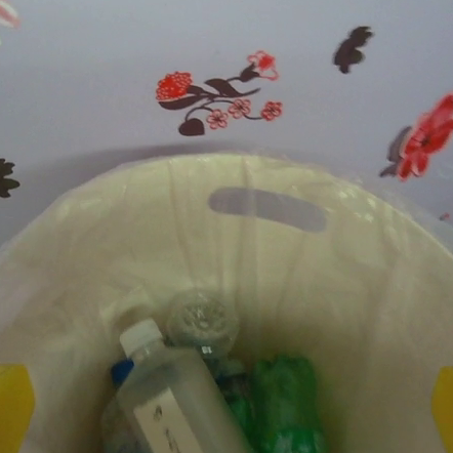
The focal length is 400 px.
TCP line-up move for the green bottle at (291, 445): 5 centimetres to the right; 24 centimetres down.
the white cap at (140, 334) horizontal offset from tool tip: 7 centimetres to the left.
the white cap at (140, 334) approach depth from the jaw tips: 16 centimetres.
